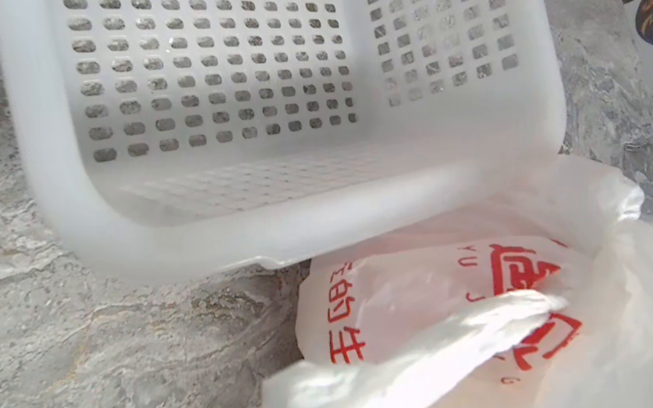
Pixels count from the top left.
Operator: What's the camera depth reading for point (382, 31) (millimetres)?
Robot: Approx. 339 millimeters.
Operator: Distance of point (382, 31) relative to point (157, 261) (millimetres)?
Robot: Approx. 241 millimeters.
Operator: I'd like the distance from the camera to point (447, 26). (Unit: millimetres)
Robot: Approx. 313 millimeters.
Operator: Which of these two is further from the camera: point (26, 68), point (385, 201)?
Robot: Point (385, 201).
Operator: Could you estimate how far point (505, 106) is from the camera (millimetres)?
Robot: Approx. 296 millimeters.
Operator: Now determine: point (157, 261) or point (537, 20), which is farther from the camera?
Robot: Point (537, 20).
